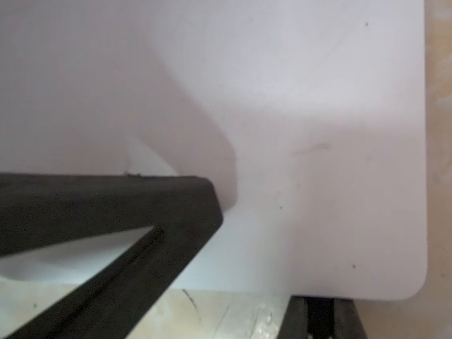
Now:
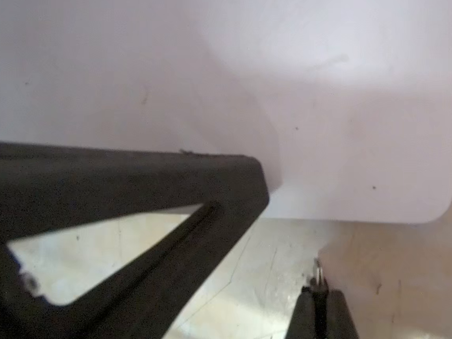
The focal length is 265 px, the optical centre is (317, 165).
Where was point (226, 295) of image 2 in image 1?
out of view
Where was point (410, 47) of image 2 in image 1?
[385, 140]
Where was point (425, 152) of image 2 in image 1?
[400, 235]
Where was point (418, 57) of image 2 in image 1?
[392, 149]
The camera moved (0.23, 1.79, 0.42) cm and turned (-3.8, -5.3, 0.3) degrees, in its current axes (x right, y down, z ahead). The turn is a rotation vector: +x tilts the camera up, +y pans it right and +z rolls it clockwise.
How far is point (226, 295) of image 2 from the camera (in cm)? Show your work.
Same point in image 1: out of view, so can't triangulate
Depth by eye: about 11.2 cm
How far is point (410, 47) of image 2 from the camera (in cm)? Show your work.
Same point in image 1: (385, 140)
Lens distortion: small, but non-square pixels can throw off triangulation
Depth by eye: about 7.3 cm
